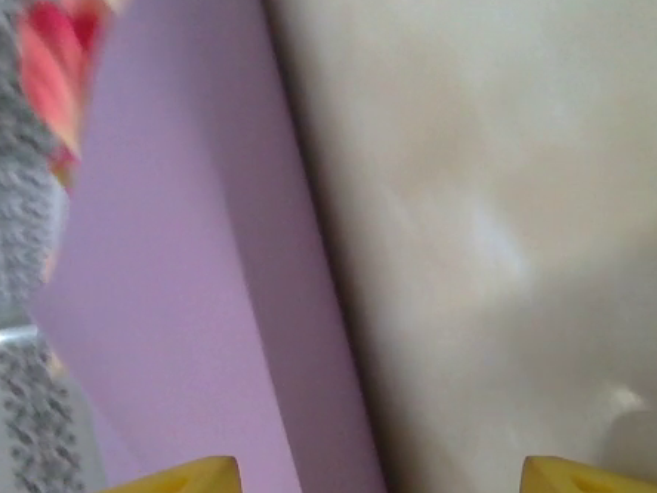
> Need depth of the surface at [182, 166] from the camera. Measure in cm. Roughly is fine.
15
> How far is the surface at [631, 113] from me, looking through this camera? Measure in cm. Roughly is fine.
8
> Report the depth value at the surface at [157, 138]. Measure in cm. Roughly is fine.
15
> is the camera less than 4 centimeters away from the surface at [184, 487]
No
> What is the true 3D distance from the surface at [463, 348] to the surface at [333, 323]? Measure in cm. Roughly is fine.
4
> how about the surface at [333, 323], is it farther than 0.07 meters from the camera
Yes
